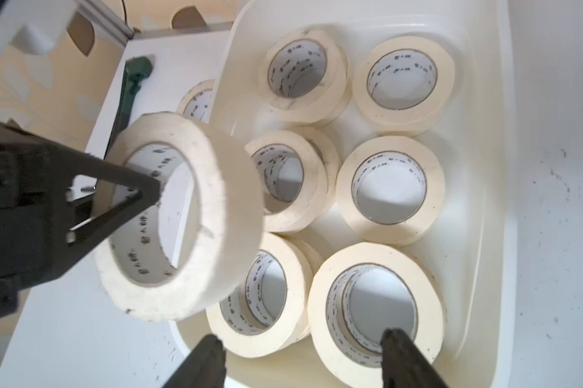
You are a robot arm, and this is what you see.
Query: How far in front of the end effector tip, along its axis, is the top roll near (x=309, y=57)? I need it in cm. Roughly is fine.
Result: 36 centimeters.
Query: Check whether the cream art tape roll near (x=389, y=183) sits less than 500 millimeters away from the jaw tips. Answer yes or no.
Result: Yes.
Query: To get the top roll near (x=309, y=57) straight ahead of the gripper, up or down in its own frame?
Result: Up.
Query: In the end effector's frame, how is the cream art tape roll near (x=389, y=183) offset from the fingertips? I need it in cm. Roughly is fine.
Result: Right by 11 centimeters, down by 6 centimeters and forward by 25 centimeters.
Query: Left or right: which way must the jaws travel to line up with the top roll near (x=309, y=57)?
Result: Right.
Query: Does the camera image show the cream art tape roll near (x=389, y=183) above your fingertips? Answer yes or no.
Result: Yes.
